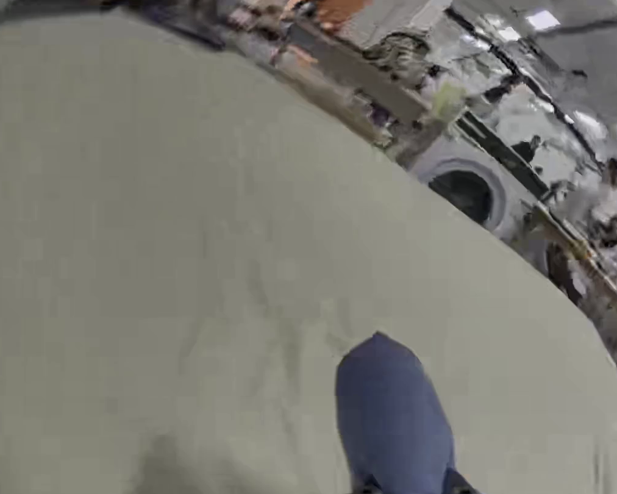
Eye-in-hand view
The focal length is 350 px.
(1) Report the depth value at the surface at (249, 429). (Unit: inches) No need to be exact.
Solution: 9
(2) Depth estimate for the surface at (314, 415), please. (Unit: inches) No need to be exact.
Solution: 10
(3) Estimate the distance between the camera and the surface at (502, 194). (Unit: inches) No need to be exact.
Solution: 58
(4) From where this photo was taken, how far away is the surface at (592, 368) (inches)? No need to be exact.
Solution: 28
